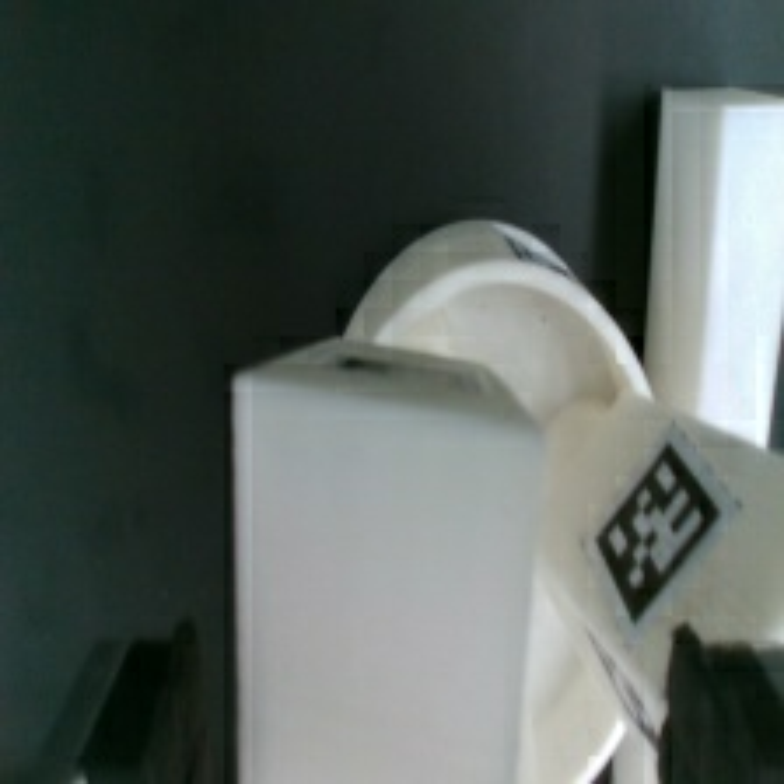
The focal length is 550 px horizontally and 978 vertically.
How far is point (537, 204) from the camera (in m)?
0.163
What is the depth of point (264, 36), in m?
0.150
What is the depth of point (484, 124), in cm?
15.7
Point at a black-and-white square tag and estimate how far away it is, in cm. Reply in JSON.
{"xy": [666, 516], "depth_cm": 10.5}
